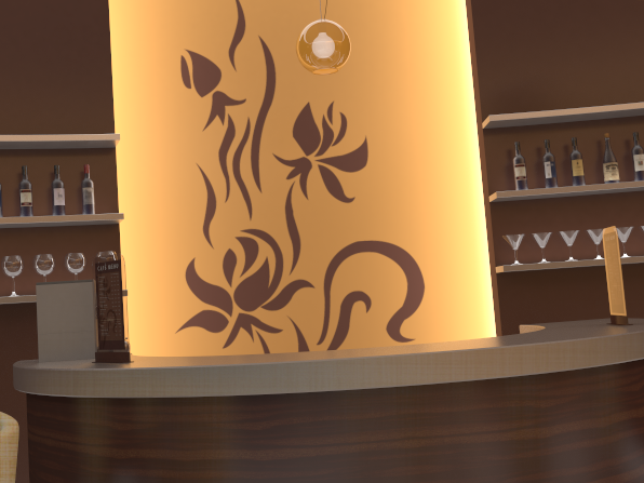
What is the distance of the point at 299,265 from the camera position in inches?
251

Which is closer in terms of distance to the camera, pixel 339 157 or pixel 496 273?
pixel 496 273

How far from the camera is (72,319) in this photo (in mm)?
4091

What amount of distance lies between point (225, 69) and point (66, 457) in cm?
348

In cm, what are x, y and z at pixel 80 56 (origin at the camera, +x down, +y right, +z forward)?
(-108, -141, 547)

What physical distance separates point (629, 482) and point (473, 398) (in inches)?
29.5

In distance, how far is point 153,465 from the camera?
326 centimetres

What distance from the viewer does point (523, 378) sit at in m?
3.25

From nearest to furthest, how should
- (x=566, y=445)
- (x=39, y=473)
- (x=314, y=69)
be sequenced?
(x=566, y=445) → (x=39, y=473) → (x=314, y=69)

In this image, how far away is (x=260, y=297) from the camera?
249 inches

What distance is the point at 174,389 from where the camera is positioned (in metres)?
3.17

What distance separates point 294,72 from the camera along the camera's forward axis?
21.2 feet

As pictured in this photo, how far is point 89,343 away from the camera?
410 cm

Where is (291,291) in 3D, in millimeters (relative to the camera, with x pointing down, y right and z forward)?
(327, -206, 6355)

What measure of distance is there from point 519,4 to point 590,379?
312 centimetres

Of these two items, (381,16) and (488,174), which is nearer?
(488,174)

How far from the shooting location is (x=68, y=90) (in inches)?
214

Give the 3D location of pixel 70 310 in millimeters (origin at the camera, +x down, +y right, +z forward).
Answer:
(298, -1082, 4091)

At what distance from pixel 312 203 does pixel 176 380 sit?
3.35 metres

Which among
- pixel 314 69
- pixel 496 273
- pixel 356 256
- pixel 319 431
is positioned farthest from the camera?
pixel 356 256

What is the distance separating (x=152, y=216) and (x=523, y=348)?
358 centimetres

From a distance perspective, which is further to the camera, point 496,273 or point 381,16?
point 381,16

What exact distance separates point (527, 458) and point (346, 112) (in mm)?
3659
